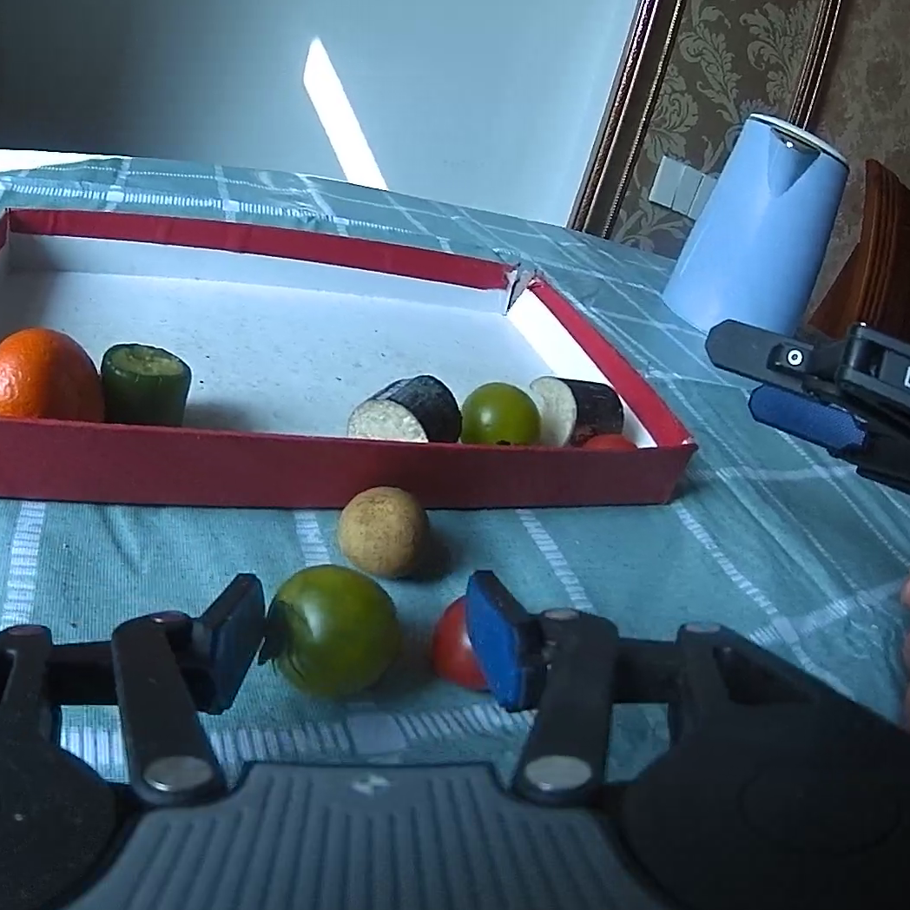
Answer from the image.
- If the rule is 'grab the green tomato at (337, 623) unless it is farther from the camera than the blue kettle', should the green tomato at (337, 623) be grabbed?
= yes
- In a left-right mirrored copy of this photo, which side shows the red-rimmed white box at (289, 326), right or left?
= right
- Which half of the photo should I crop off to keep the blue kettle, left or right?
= left
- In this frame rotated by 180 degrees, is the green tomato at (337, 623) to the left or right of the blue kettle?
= right
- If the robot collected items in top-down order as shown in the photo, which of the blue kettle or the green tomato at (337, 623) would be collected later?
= the green tomato
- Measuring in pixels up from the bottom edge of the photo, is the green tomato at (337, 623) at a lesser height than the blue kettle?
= yes
